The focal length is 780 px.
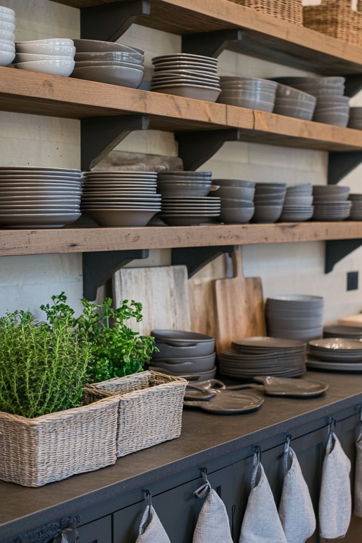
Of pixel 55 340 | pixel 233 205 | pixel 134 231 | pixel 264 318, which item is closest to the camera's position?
pixel 55 340

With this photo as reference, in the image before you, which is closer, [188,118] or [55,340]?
[55,340]

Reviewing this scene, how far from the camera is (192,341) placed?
2.59 metres

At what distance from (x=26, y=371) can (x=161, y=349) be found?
2.93 feet

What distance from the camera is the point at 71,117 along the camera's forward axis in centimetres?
242

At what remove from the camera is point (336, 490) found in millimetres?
2441

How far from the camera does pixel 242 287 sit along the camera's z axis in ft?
10.3

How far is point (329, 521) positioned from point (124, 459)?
0.88 meters

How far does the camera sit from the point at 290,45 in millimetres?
2953

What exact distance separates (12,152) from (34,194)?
36 cm

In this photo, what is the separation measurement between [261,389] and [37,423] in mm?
1121

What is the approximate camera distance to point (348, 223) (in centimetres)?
332

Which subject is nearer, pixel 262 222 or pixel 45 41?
pixel 45 41

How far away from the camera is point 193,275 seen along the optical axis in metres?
2.89

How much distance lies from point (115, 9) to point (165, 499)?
142cm

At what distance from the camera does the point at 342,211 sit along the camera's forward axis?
3.31 metres

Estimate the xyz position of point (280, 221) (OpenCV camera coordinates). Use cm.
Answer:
(39, -20, 308)

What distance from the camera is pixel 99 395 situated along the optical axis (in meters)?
1.94

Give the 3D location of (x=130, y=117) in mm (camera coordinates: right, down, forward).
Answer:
(-147, -452, 2318)

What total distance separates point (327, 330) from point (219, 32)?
4.48ft

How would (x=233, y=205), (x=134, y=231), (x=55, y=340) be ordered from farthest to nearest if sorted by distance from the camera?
(x=233, y=205)
(x=134, y=231)
(x=55, y=340)

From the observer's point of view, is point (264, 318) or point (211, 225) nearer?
point (211, 225)

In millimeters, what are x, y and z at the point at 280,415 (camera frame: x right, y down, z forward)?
(294, 425, 2288)
